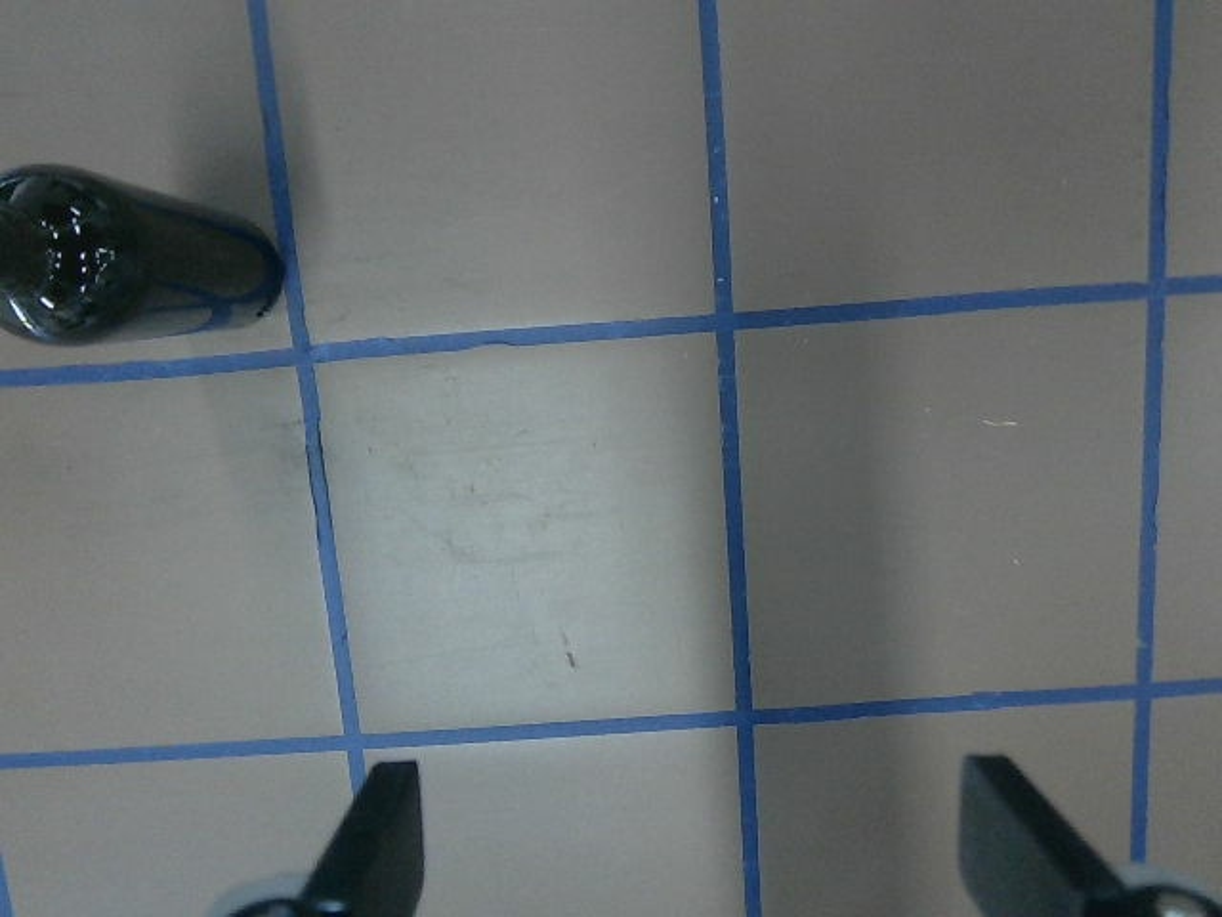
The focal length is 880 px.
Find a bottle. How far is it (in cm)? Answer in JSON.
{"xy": [107, 258], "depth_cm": 34.3}
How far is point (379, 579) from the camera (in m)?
0.526
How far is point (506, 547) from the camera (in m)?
0.521
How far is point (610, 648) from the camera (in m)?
0.531
